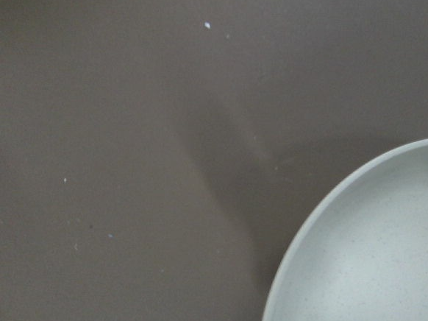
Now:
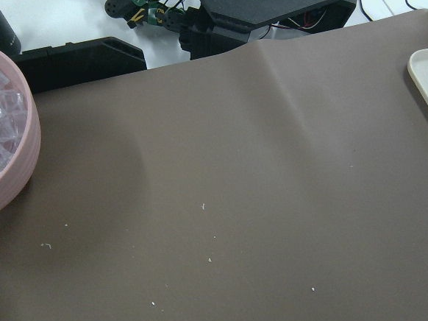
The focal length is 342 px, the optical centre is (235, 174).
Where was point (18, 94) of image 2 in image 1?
out of view
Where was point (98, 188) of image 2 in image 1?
out of view
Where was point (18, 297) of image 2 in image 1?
out of view
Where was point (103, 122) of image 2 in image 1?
out of view
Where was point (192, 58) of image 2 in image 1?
out of view
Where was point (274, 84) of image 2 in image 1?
out of view
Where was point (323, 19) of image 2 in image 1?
out of view
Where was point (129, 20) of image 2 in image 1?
out of view
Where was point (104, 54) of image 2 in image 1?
out of view
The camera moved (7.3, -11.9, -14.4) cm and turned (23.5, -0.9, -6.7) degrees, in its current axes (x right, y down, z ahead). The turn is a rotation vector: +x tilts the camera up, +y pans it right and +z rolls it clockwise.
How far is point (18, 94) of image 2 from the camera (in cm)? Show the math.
Same point in image 1: out of view, so can't triangulate
Estimated depth ≈ 35.2 cm
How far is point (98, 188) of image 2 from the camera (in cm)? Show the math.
Same point in image 1: out of view, so can't triangulate
Estimated depth ≈ 38.3 cm
